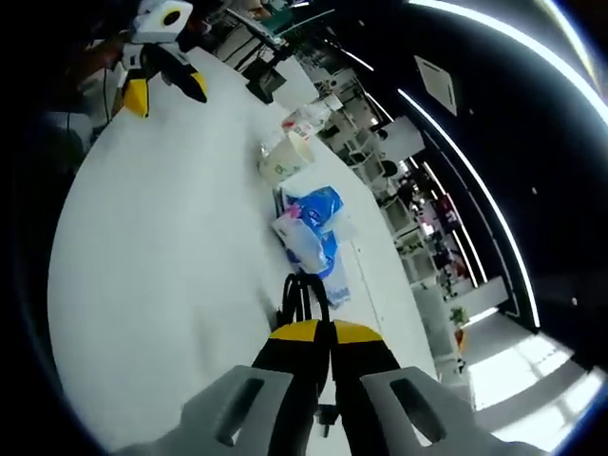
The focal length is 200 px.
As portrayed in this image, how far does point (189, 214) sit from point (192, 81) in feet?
0.57

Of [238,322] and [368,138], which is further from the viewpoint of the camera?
[368,138]

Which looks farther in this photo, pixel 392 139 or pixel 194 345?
pixel 392 139

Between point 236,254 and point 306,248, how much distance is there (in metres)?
0.10

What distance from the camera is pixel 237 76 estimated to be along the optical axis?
0.45m

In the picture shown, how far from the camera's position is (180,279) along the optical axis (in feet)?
0.51

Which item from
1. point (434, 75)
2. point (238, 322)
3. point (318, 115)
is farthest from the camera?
point (434, 75)

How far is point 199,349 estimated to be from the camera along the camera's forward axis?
13.5 cm

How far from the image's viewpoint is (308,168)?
1.772 feet

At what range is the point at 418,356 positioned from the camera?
2.060 ft

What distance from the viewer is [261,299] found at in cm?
22.7

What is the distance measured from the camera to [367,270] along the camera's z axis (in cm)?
55.6

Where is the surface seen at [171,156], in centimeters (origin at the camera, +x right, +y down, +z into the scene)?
(-19.1, -9.6, 19.1)

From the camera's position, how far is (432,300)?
40.88 inches

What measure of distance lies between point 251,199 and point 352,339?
0.26 metres

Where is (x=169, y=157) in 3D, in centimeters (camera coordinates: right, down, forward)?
(-19.2, -9.4, 18.9)

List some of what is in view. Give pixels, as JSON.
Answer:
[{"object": "coiled black cable", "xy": [302, 290]}]

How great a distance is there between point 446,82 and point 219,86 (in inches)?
131.21
